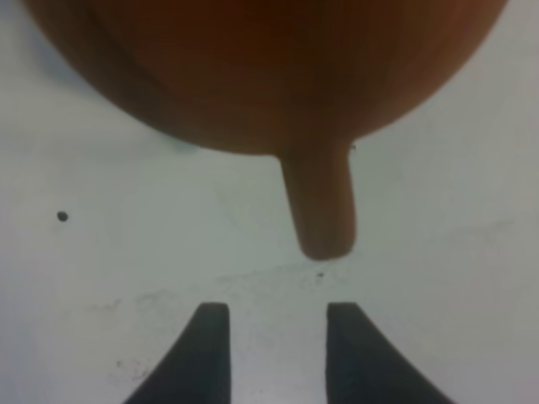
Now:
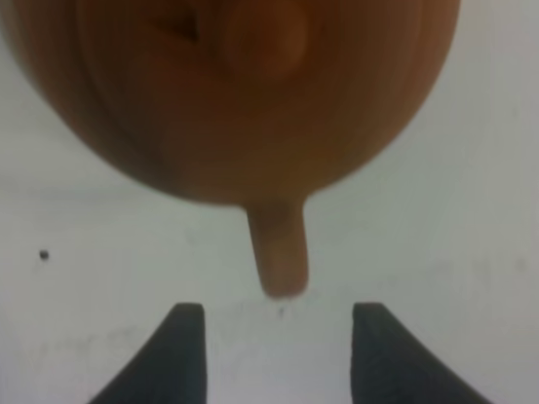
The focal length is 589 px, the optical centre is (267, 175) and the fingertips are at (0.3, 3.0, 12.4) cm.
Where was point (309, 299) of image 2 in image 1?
[352, 263]
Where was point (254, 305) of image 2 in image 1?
[290, 270]
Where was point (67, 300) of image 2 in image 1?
[89, 264]
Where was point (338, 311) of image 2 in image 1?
[386, 278]
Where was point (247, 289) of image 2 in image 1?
[283, 252]
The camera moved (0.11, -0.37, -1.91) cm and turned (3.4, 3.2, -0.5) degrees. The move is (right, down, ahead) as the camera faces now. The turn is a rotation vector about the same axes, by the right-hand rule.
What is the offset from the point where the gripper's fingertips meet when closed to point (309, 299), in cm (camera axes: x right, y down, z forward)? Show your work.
Match in image 1: (352, 263)
Lens distortion: small
Corrected for the turn = (352, 263) rotated by (-3.4, -3.2, 0.5) degrees = (318, 299)
Parallax in x = 318 − 309 = 9 px, too small to triangulate
Estimated depth ≈ 21.3 cm
Right of the camera = (x − centre x) × depth / focal length = (309 − 267) × 21.3 / 589 = 1.5 cm
Down from the camera = (y − centre y) × depth / focal length = (299 − 175) × 21.3 / 589 = 4.5 cm
From the fingertips = (right, down, depth) − fingertips = (1.5, 4.5, 21.3) − (0.3, 3.0, 12.4) = (1.2, 1.5, 8.9) cm
Would the fingertips close on that exact spot? no
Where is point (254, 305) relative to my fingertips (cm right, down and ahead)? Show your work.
Match in image 1: (290, 270)
Lens distortion: small
Corrected for the turn = (290, 270) rotated by (-3.4, -3.2, 0.5) degrees = (256, 306)
Parallax in x = 256 − 254 = 2 px, too small to triangulate
Estimated depth ≈ 21.0 cm
Right of the camera = (x − centre x) × depth / focal length = (254 − 267) × 21.0 / 589 = -0.5 cm
Down from the camera = (y − centre y) × depth / focal length = (305 − 175) × 21.0 / 589 = 4.6 cm
From the fingertips = (right, down, depth) − fingertips = (-0.5, 4.6, 21.0) − (0.3, 3.0, 12.4) = (-0.8, 1.6, 8.6) cm
Would the fingertips close on that exact spot? no
